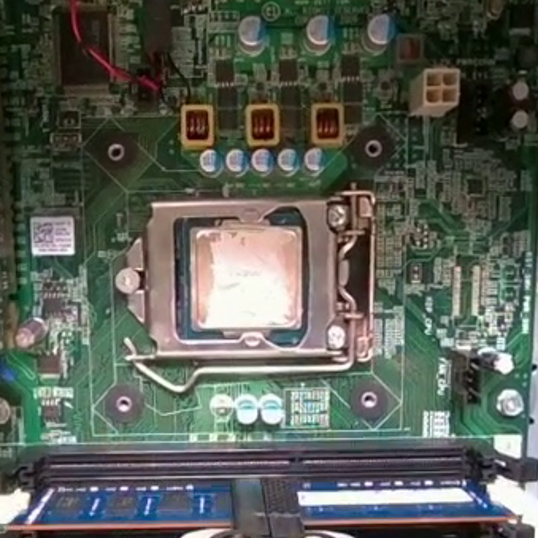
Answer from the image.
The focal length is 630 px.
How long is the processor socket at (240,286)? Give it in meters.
About 0.073 meters.
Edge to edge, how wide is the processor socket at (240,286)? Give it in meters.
About 0.051 meters.
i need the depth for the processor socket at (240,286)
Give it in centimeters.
About 18.3 centimeters.
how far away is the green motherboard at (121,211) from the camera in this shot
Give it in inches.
About 7.3 inches.
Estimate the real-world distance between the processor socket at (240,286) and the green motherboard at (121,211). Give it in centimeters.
About 4.1 centimeters.
